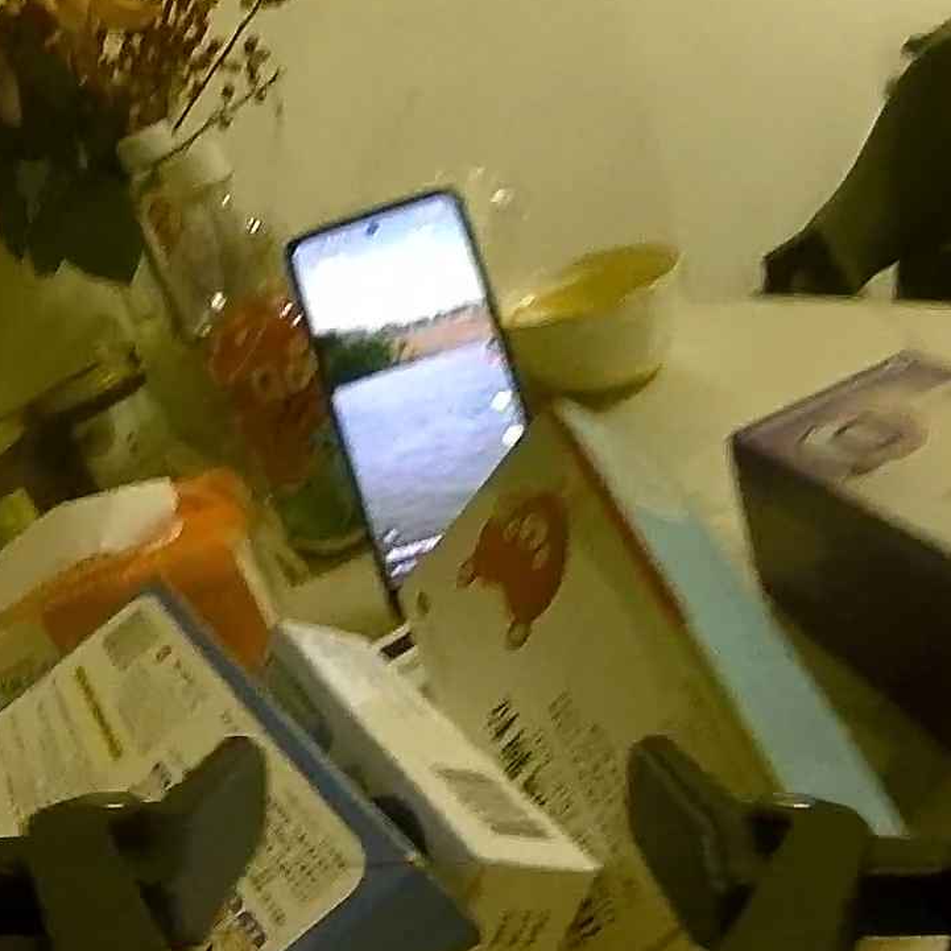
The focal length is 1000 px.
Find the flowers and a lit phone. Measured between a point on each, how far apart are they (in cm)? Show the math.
Flowers: pixel (78, 48), depth ≈ 45.8 cm
Lit phone: pixel (410, 376), depth ≈ 37.9 cm
Offset in the image plane ≈ 27.0 cm
Depth offset = 45.8 − 37.9 = 7.9 cm
Distance = √(offset in the image plane² + depth offset²) = √(27.0² + 7.9²) = 28.1 cm
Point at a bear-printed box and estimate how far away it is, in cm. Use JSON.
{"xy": [567, 652], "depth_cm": 23.6}
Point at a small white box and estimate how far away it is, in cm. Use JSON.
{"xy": [449, 773], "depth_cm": 21.2}
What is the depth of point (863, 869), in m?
0.078
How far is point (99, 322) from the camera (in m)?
0.596
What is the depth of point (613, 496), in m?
0.238
